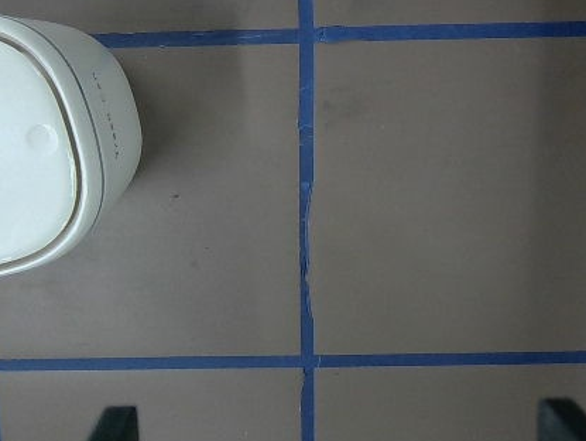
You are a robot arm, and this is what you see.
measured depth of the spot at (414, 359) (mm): 497
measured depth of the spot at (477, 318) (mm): 487
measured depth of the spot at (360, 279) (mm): 479
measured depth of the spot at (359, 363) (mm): 499
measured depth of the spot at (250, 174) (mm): 457
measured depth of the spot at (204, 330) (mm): 491
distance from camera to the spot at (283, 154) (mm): 453
